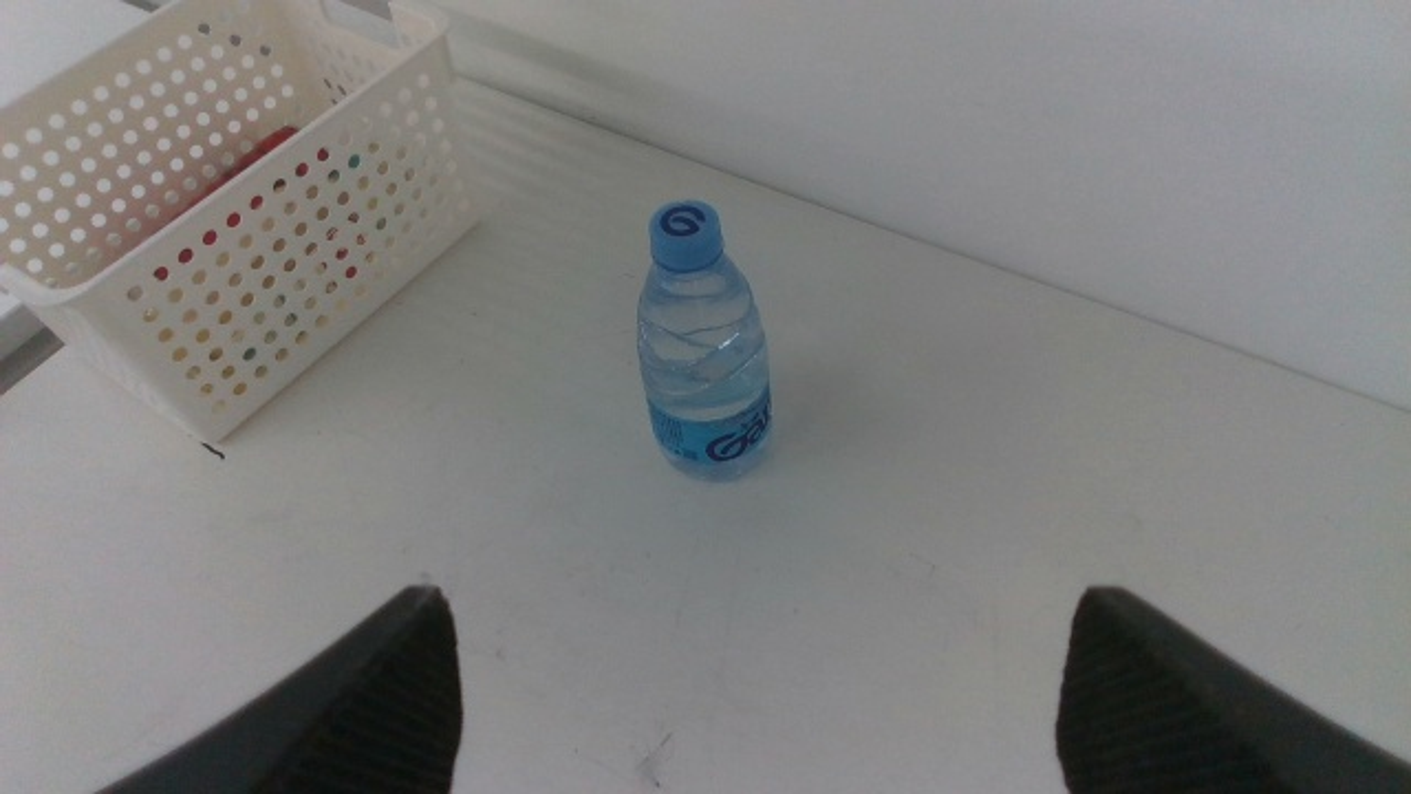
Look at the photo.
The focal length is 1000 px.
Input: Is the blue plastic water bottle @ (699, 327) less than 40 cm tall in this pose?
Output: yes
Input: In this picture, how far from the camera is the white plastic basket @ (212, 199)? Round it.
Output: 49 cm
